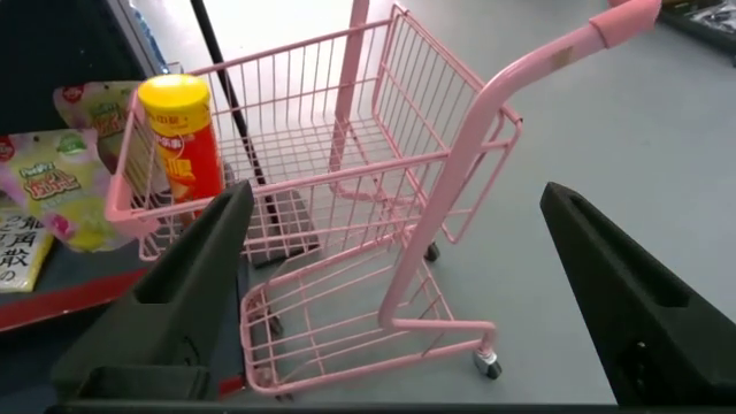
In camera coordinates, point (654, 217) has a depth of 1336 millimeters.
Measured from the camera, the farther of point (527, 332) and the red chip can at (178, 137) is point (527, 332).
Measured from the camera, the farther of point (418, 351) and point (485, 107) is point (418, 351).
